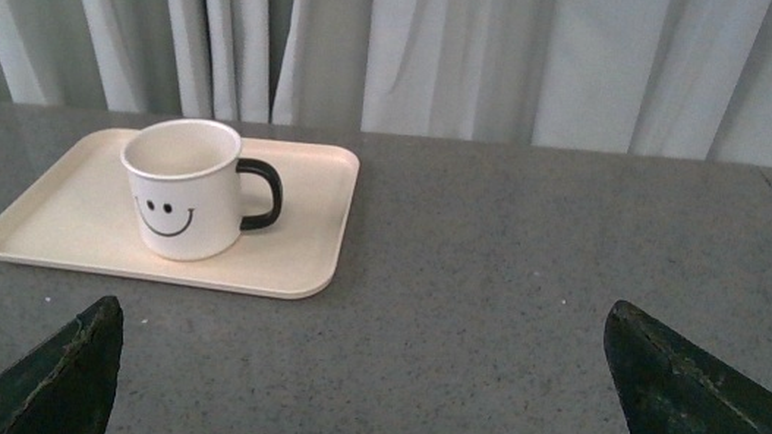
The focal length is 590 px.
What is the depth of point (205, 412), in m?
0.36
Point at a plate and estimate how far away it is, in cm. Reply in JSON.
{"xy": [54, 214], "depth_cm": 53.8}
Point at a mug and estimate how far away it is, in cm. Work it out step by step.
Pixel: (186, 189)
Opposite edges: (133, 202), (273, 167)
Apparent span = √((273 - 133)² + (202 - 167)²) = 144 px
Real span ≈ 11.1 cm
Distance = focal length · real span / apparent span = 590 · 11.1 / 144 = 45.5 cm
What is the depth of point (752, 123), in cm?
59.0
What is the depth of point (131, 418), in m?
0.36
